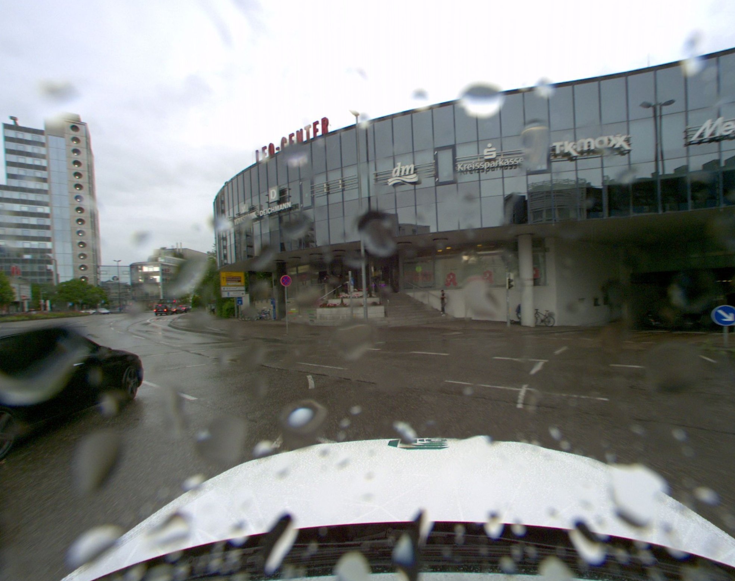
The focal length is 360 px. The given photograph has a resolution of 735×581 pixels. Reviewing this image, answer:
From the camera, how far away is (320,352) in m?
12.9

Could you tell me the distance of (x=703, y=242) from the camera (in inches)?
939

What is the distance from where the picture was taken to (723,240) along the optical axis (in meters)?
23.0

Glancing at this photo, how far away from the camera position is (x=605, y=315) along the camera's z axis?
25848 millimetres

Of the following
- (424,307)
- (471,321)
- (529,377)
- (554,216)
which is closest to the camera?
(529,377)

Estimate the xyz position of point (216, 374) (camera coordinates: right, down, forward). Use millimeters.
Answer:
(-16047, 9023, 41449)

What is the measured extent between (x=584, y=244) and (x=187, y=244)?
37895 mm

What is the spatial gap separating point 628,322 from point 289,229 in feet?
90.2

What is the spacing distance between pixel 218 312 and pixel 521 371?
47.6 meters

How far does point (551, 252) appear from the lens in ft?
72.4

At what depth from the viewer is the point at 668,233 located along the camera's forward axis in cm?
2129

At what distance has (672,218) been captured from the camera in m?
16.7

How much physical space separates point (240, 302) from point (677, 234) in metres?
41.0

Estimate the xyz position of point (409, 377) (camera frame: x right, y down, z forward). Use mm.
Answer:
(923, 1825, 7534)

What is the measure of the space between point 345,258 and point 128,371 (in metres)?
24.2

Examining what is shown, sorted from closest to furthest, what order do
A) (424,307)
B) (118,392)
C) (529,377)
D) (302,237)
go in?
1. (118,392)
2. (529,377)
3. (302,237)
4. (424,307)

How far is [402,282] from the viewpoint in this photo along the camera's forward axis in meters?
26.4

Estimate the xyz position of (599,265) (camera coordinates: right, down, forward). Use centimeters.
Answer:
(1754, -192, 2548)

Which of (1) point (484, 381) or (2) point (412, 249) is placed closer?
(1) point (484, 381)

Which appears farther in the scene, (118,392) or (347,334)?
(347,334)

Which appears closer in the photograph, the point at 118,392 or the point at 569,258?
the point at 118,392

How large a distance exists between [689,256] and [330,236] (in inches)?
1050

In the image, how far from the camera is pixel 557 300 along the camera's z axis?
72.2ft
